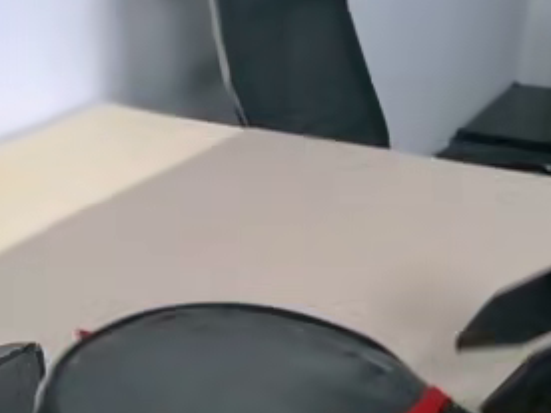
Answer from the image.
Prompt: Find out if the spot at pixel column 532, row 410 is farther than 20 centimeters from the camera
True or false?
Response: true

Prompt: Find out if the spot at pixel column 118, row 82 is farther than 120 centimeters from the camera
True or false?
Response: false

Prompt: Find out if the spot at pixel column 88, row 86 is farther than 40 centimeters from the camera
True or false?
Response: true

